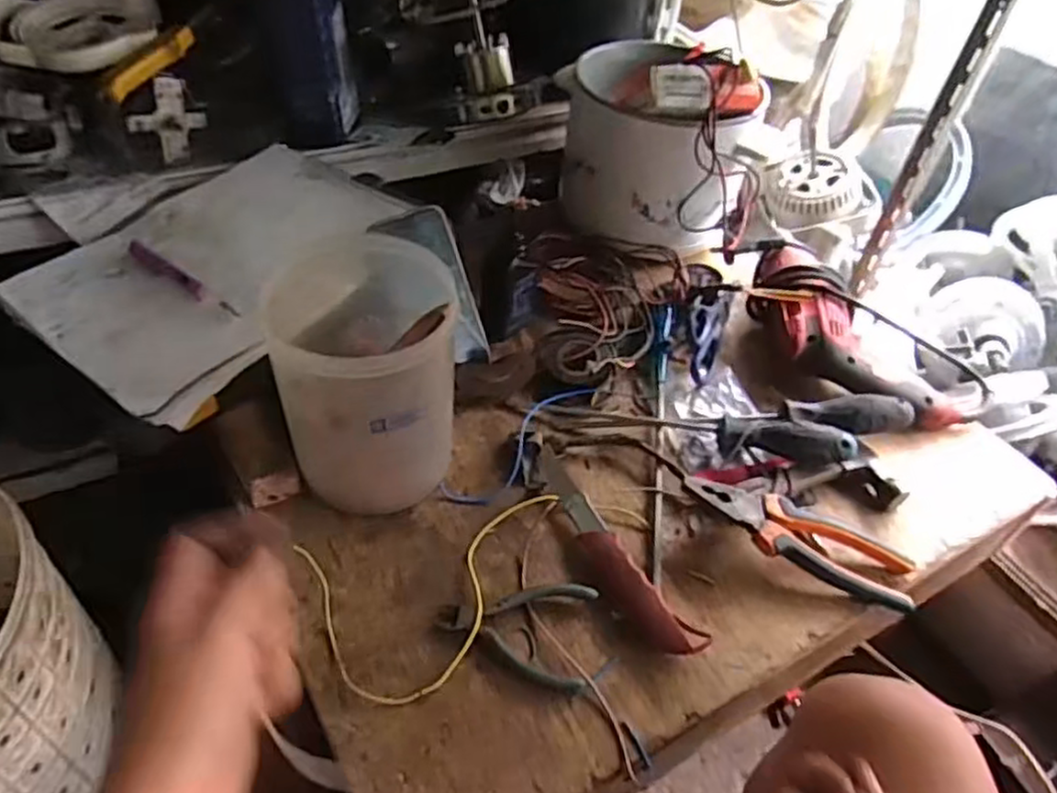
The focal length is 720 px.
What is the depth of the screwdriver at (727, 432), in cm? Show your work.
Opposite edges: (550, 415), (861, 445)
Real size parallel to the image plane: about 27.5 cm
Size in pixels = sqrt((861 - 550)^2 + (445 - 415)^2) = 312 px
Distance = focal length * real size / size in pixels = 720 * 27.5 / 312 = 63.5 cm
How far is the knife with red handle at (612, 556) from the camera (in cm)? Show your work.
Opposite edges: (536, 457), (701, 651)
Real size parallel to the image plane: about 20.0 cm
Size in pixels = sqrt((701 - 536)^2 + (651 - 457)^2) = 255 px
Distance = focal length * real size / size in pixels = 720 * 20.0 / 255 = 56.5 cm
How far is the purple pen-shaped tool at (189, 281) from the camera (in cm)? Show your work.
Opposite edges: (129, 242), (240, 316)
Real size parallel to the image plane: about 11.4 cm
Size in pixels = sqrt((240 - 129)^2 + (316 - 242)^2) = 133 px
Distance = focal length * real size / size in pixels = 720 * 11.4 / 133 = 61.7 cm
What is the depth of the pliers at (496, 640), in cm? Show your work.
Opposite edges: (439, 612), (584, 692)
Real size parallel to the image plane: about 12.0 cm
Size in pixels = sqrt((584 - 439)^2 + (692 - 612)^2) = 166 px
Distance = focal length * real size / size in pixels = 720 * 12.0 / 166 = 52.0 cm
